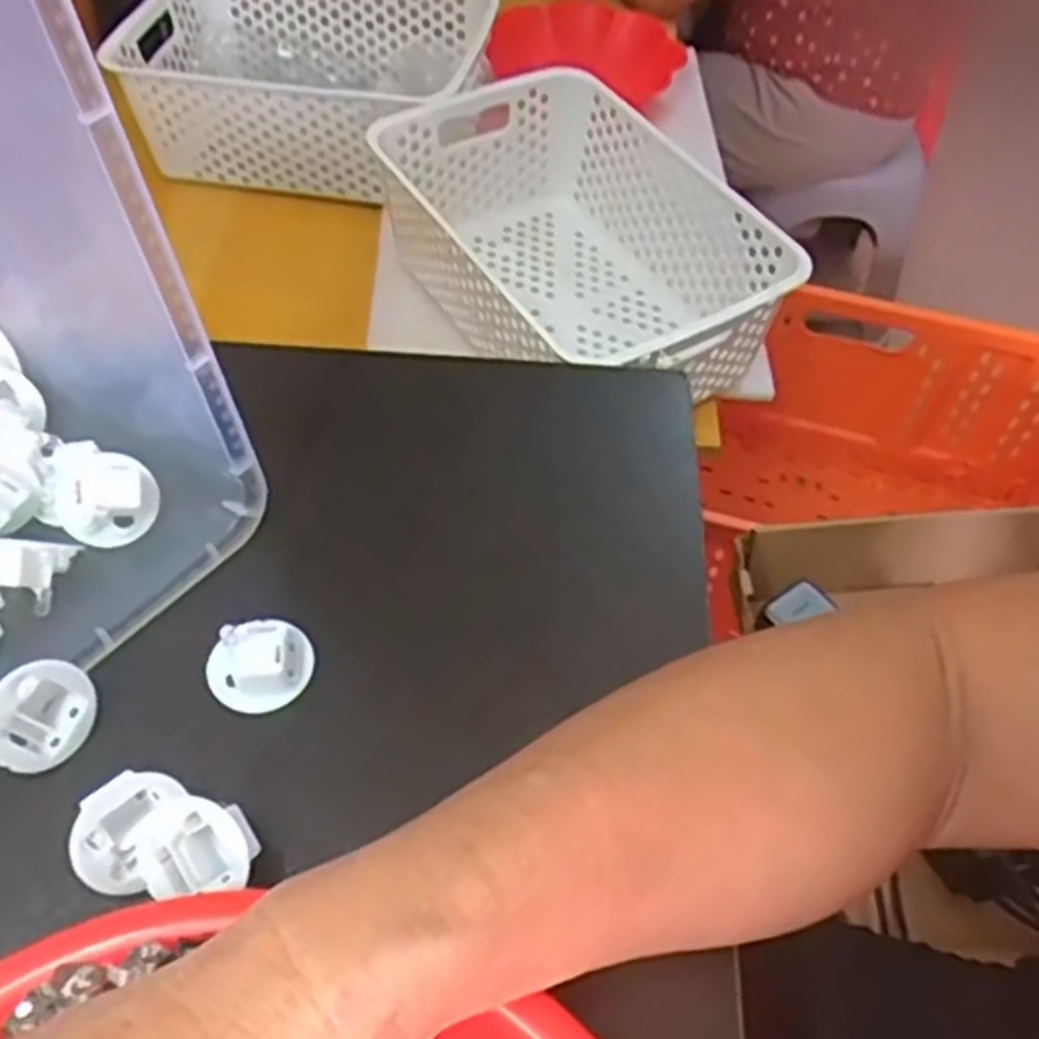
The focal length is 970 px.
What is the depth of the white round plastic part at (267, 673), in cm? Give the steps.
Edges: (205, 667), (315, 667)
Physical size: about 3.5 cm
Size in the image = 315 - 205 = 110 px
Depth = focal length * physical size / size in the image = 970 * 3.5 / 110 = 30.9 cm
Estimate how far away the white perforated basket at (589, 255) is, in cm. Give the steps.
Edges: (382, 185), (811, 261)
Physical size: about 34.3 cm
Size in the image = sqrt((811 - 382)^2 + (261 - 185)^2) = 436 px
Depth = focal length * physical size / size in the image = 970 * 34.3 / 436 = 76.3 cm
